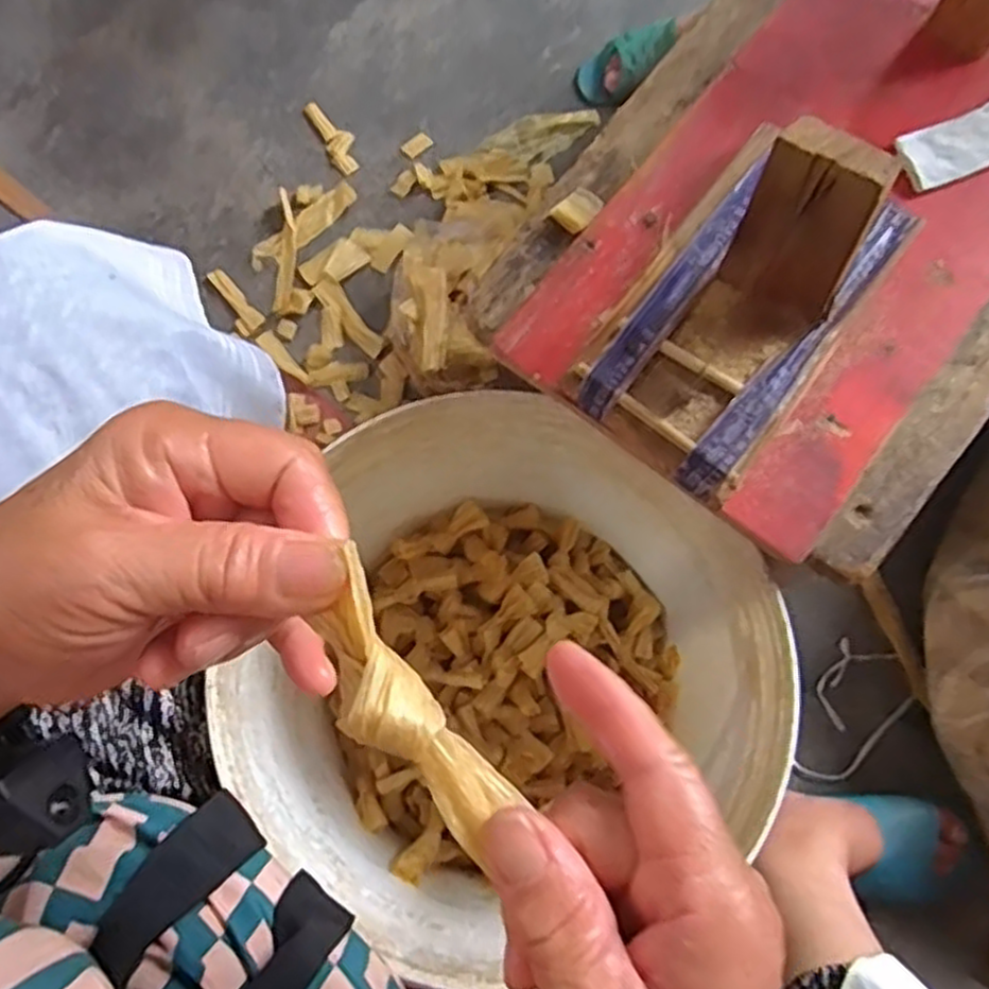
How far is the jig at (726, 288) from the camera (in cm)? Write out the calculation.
Endpoints: (859, 138), (630, 450)
Physical size ≈ 15.5 cm
Size in pixels = √((859 - 630)² + (450 - 138)²) = 387 px
Focal length ≈ 790 px
Depth = focal length · physical size / size in pixels = 790 · 15.5 / 387 = 31.6 cm
